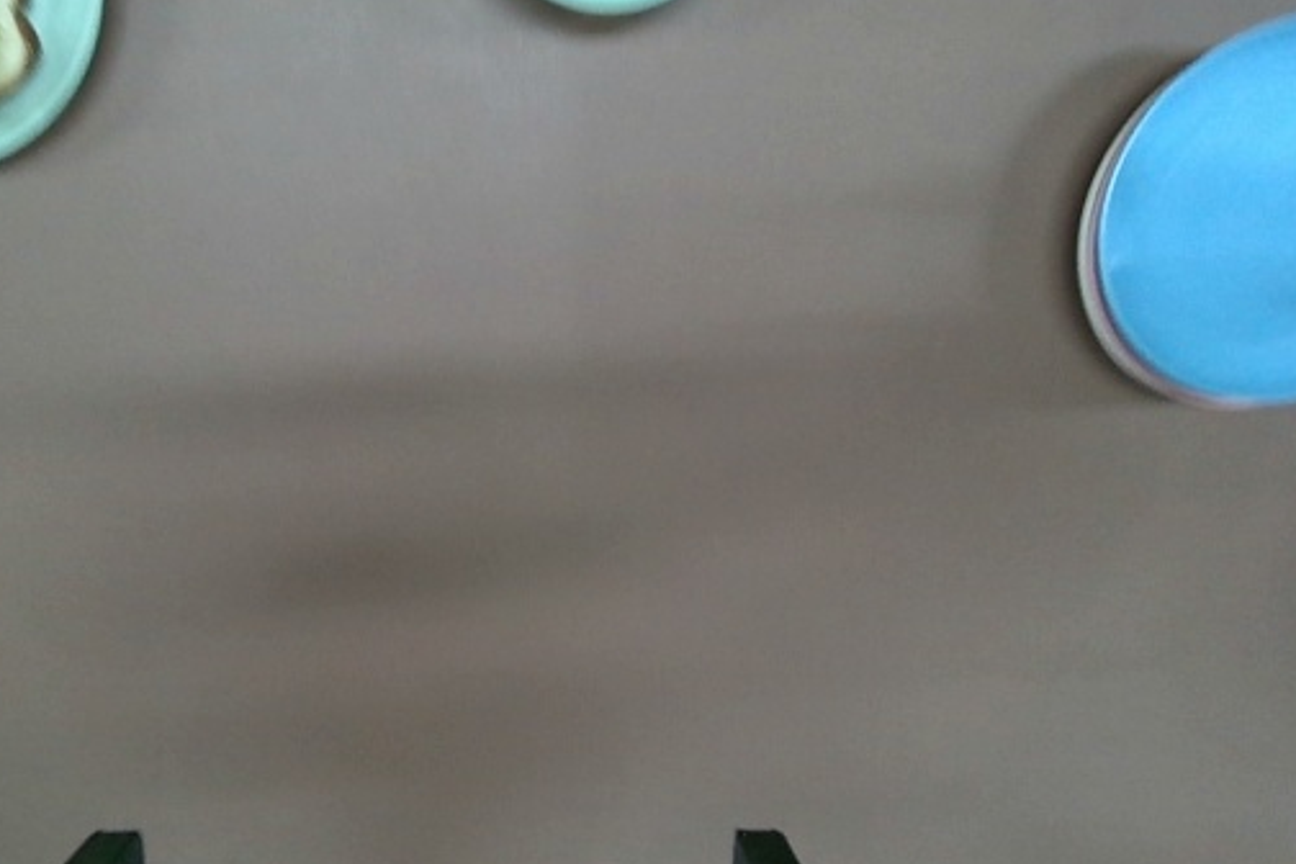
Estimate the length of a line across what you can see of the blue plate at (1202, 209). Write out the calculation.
Actual span ≈ 19.0 cm
Opposite edges: (1199, 60), (1199, 402)
Span in the image = 402 - 60 = 342 px
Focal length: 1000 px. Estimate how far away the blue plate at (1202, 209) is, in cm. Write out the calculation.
Depth = focal length * actual span / span in the image = 1000 * 19.0 / 342 = 55.6 cm
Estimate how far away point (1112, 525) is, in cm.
62.2
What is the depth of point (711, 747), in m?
0.643
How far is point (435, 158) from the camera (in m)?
0.530
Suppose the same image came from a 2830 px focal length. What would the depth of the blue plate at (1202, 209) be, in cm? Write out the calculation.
Depth = focal length * actual span / span in the image = 2830 * 19.0 / 342 = 157.2 cm
